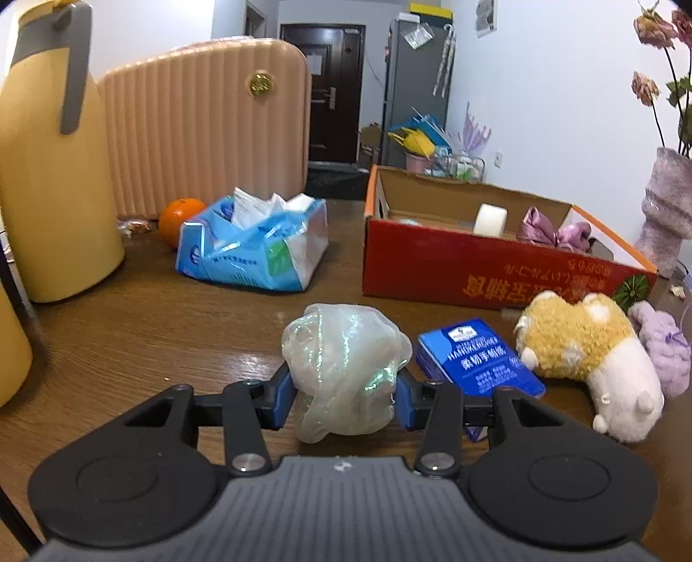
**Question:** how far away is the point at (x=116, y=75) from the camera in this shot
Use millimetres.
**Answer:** Around 267 millimeters.

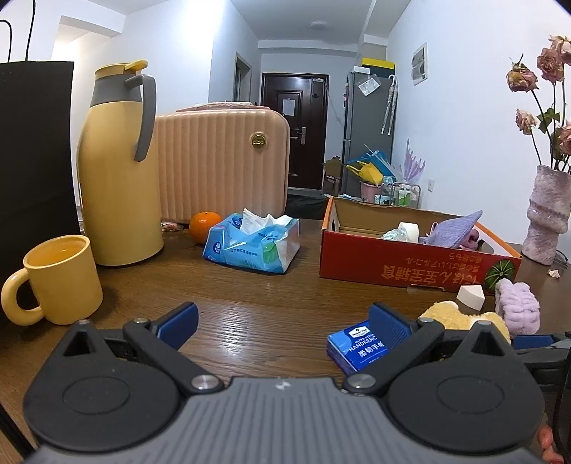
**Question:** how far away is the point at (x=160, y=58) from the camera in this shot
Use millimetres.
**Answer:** Around 2270 millimeters.

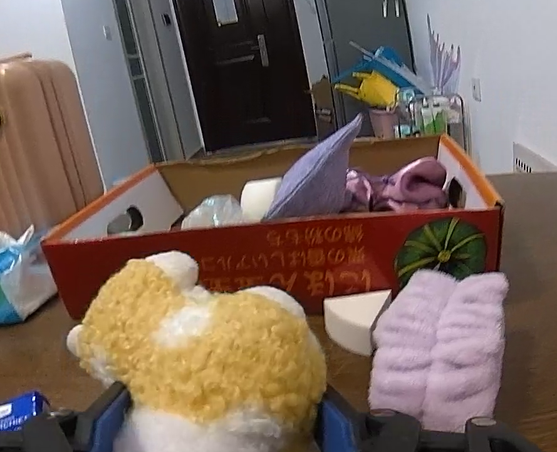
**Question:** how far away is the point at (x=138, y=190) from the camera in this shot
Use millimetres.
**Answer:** Around 477 millimeters.

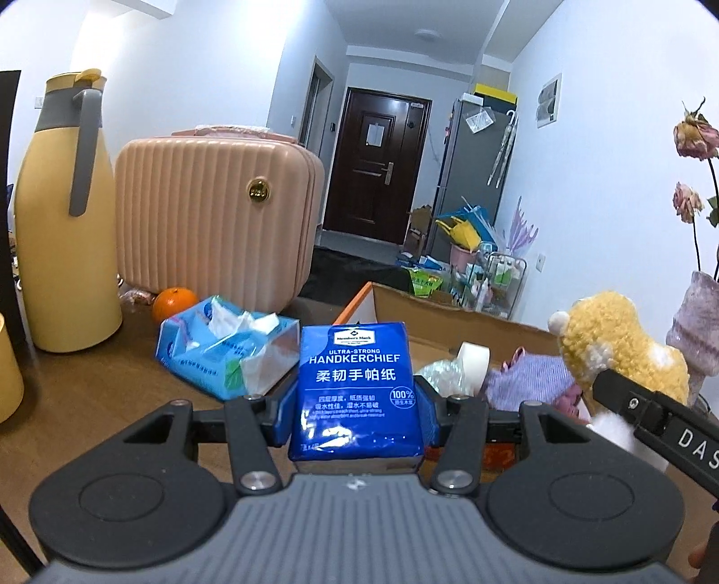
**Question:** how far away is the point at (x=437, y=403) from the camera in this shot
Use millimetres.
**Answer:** Around 106 millimeters.

